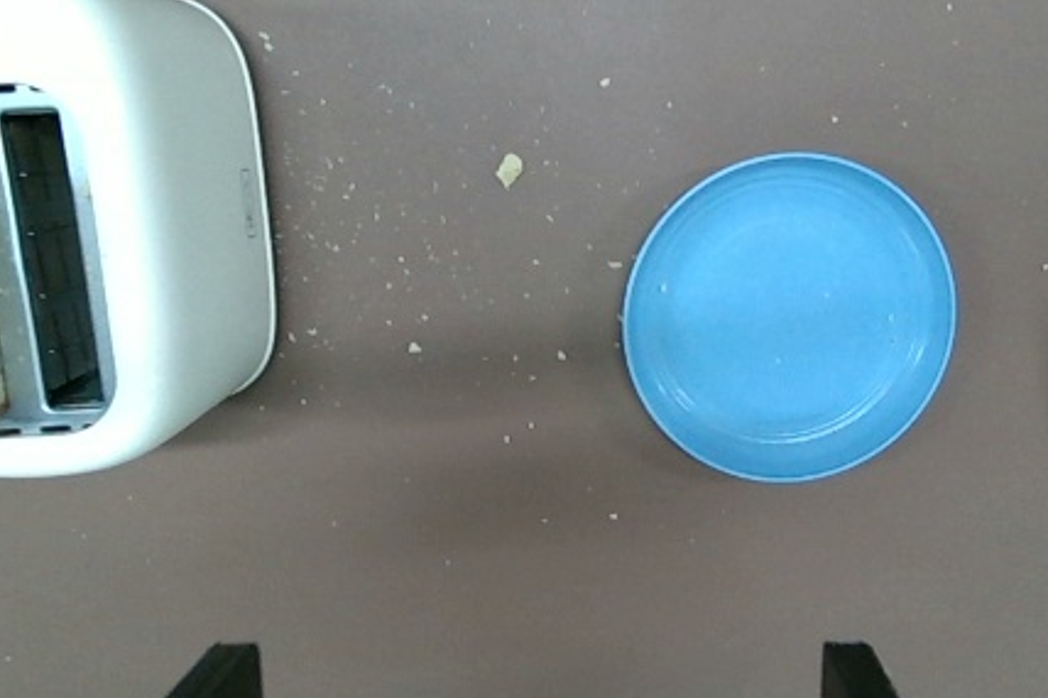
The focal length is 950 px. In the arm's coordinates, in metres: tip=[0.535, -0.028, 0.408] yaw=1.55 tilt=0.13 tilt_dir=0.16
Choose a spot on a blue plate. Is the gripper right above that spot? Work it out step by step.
Blue plate: pixel (789, 300)
Spot straight below the gripper: (571, 261)
Offset right in the picture ≈ 0.133 m
Offset up in the picture ≈ -0.027 m
Picture right, in the arm's axes = (cos(yaw), sin(yaw)) = (cos(1.55), sin(1.55)) = (0.021, 1.000)
Picture up, in the arm's axes = (-sin(yaw), cos(yaw)) = (-1.000, 0.021)
Move = offset right × picture right + offset up × picture up = 0.133 × (0.021, 1.000) + (-0.027) × (-1.000, 0.021) = (0.030, 0.132) m
New position = tip + move = (0.535, -0.028) + (0.030, 0.132) = (0.565, 0.104) m
Distance to move = √(0.030² + 0.132²) = 0.135 m
Lined up (within 0.02 m)? 0.135 ≥ 0.02, so no
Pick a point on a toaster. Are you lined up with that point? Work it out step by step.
Toaster: pixel (94, 96)
Spot straight below the gripper: (571, 261)
Offset right in the picture ≈ -0.194 m
Offset up in the picture ≈ 0.102 m
Picture right, in the arm's axes = (cos(yaw), sin(yaw)) = (cos(1.55), sin(1.55)) = (0.021, 1.000)
Picture up, in the arm's axes = (-sin(yaw), cos(yaw)) = (-1.000, 0.021)
Move = offset right × picture right + offset up × picture up = -0.194 × (0.021, 1.000) + 0.102 × (-1.000, 0.021) = (-0.106, -0.192) m
New position = tip + move = (0.535, -0.028) + (-0.106, -0.192) = (0.429, -0.220) m
Distance to move = √((-0.106)² + (-0.192)²) = 0.219 m
Lined up (within 0.02 m)? 0.219 ≥ 0.02, so no
